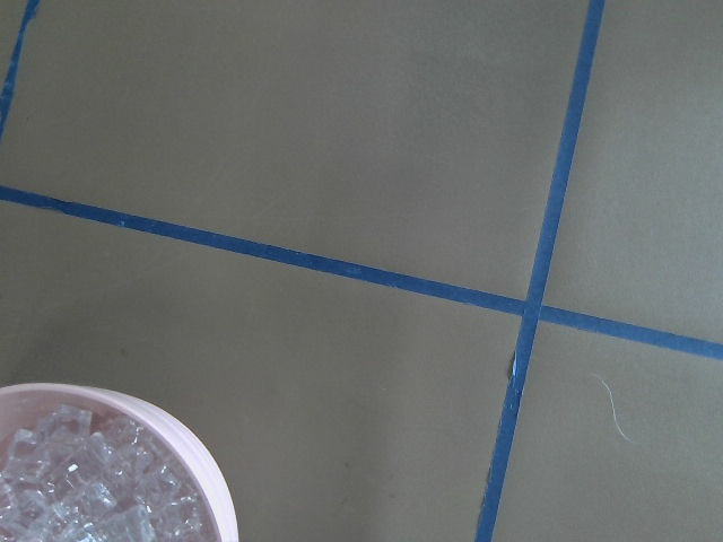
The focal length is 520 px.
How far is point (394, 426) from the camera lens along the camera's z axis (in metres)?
0.348

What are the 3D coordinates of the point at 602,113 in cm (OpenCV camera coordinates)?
(16.2, -10.5, 35.2)

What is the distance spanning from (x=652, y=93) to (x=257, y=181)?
275 millimetres

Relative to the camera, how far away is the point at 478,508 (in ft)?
1.117

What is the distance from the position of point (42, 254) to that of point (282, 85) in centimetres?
21.1

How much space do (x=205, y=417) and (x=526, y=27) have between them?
1.140ft

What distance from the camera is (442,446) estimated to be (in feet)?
1.132

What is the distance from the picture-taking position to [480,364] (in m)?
0.347

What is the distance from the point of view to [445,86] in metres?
0.361

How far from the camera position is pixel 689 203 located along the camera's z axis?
34.4cm

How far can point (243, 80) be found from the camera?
37.2 cm

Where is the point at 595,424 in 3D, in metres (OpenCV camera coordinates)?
(0.151, 0.101, 0.339)

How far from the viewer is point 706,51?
35.0cm

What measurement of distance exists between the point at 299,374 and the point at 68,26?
308mm

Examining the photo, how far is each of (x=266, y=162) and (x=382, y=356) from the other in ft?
0.516

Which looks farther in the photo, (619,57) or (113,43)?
(113,43)

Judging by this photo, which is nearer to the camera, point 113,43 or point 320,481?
point 320,481

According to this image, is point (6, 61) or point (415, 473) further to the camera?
point (6, 61)

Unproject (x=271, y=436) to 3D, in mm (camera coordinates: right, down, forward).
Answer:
(-62, 113, 354)

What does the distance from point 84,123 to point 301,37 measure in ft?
0.556

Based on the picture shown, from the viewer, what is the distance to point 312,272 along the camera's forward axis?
0.359 m
